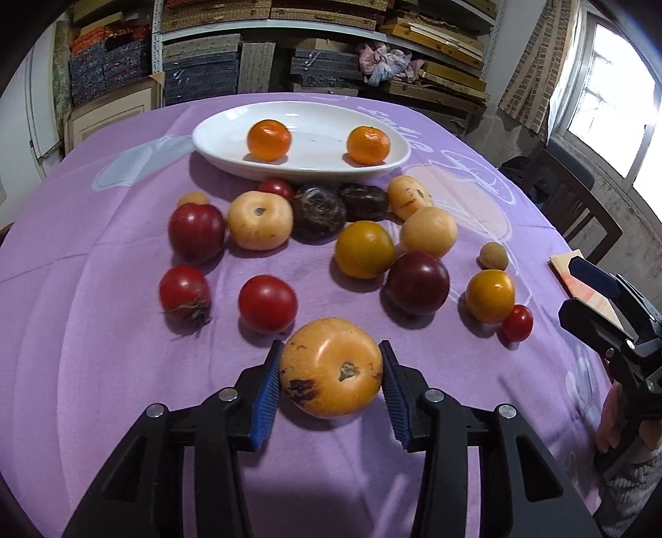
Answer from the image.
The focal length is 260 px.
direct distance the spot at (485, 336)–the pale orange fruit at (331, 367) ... 13 centimeters
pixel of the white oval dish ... (231, 137)
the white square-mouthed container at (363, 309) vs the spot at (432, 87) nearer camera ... no white square-mouthed container visible
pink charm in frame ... false
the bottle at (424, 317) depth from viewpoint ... not found
